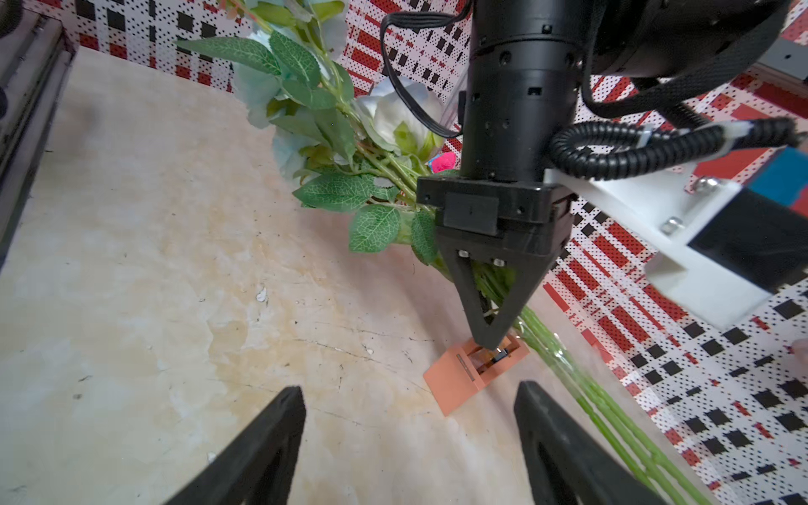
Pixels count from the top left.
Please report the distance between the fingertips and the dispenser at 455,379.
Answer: ~20.1 centimetres.
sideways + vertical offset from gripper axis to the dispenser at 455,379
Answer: 4.6 centimetres to the right; 14.4 centimetres down.
